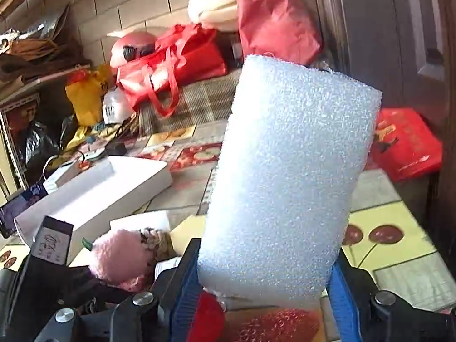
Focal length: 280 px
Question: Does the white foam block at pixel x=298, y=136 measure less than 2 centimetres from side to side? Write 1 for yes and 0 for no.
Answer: 0

